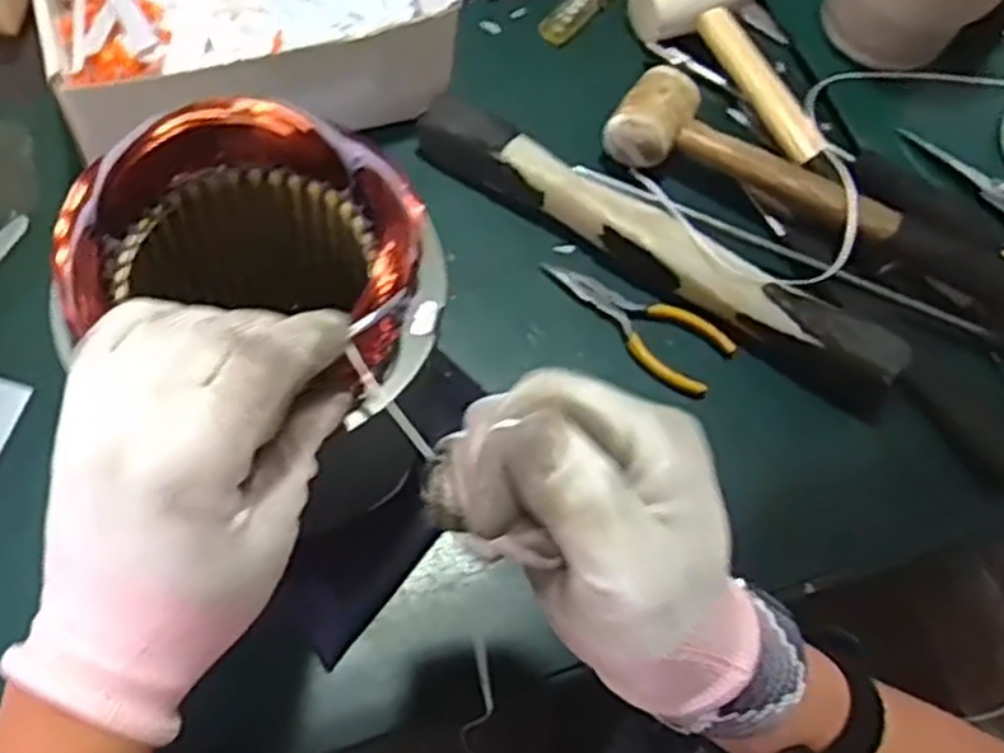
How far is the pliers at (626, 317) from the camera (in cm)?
51.4
